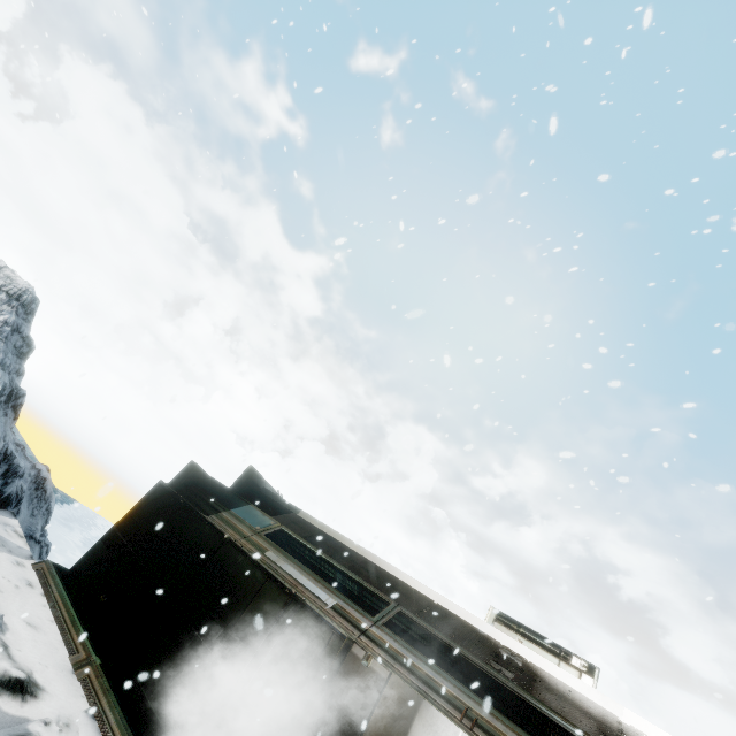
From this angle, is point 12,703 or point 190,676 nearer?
point 12,703

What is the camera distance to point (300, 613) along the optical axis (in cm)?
639

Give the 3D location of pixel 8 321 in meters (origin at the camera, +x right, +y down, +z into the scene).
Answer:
(-10.64, -1.38, 10.90)

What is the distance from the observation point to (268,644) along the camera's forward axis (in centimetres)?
620

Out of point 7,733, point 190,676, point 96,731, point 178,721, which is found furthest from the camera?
point 190,676

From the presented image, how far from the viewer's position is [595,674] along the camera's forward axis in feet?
28.7

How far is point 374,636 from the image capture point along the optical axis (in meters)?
6.19

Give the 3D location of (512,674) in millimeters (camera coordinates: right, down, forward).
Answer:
(2620, 5563, 6680)

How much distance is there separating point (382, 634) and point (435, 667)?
97 cm

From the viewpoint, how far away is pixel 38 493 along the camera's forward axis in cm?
1259

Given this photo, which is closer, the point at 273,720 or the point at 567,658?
the point at 273,720

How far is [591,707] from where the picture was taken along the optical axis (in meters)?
6.30

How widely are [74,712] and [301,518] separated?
6373 millimetres

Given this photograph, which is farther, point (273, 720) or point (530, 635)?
point (530, 635)

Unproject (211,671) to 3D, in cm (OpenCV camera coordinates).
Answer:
(-264, 510, 620)

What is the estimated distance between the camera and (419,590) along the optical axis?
8.91 metres

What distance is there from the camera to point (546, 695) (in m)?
6.33

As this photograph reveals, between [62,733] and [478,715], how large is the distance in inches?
221

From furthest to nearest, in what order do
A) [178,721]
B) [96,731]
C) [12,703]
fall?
[178,721] → [96,731] → [12,703]

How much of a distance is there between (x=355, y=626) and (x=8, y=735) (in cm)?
454

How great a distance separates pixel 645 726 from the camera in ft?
20.3

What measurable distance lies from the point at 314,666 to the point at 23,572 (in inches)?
272

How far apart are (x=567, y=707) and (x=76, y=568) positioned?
10.8 meters
